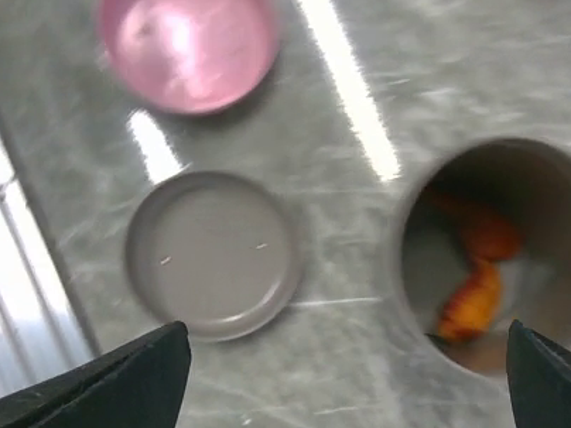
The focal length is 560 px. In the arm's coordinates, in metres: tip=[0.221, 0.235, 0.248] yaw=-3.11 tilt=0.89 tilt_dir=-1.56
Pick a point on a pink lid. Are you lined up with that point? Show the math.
Pink lid: pixel (188, 23)
Spot straight below the gripper: (354, 299)
Error right in the picture ≈ -0.112 m
Error up in the picture ≈ 0.189 m
Picture right, in the arm's axes = (cos(yaw), sin(yaw)) = (cos(-3.11), sin(-3.11)) = (-1.000, -0.032)
Picture up, in the arm's axes = (-sin(yaw), cos(yaw)) = (0.032, -1.000)
Move = error right × picture right + error up × picture up = -0.112 × (-1.000, -0.032) + 0.189 × (0.032, -1.000) = (0.118, -0.185) m
Goal = tip + move = (0.221, 0.235) + (0.118, -0.185) = (0.339, 0.050) m
Length of the move = √(0.118² + (-0.185)²) = 0.219 m
Lined up (within 0.02 m)? 0.219 ≥ 0.02, so no
